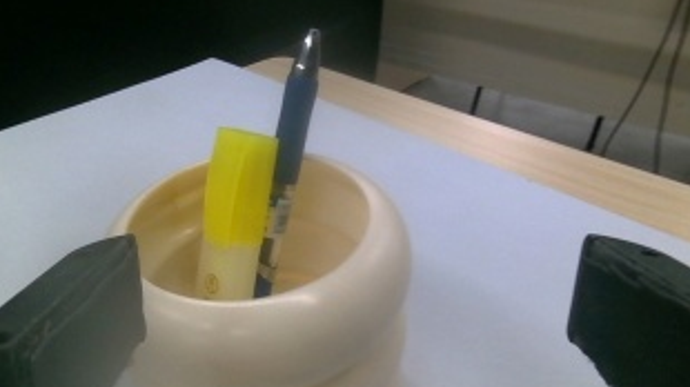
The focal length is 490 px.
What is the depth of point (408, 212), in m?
0.311
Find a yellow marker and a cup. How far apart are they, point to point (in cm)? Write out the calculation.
Yellow marker: at (243, 150), depth ~ 16.2 cm
Cup: at (268, 372), depth ~ 12.8 cm
Offset across the image ~ 6.5 cm
Depth offset = 16.2 - 12.8 = 3.4 cm
Straight-line distance = sqrt(offset across the image**2 + depth offset**2) = sqrt(6.5**2 + 3.4**2) = 7.3 cm
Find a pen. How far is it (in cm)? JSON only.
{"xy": [299, 94], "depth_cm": 17.2}
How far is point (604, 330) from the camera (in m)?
0.085
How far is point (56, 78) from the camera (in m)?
0.793
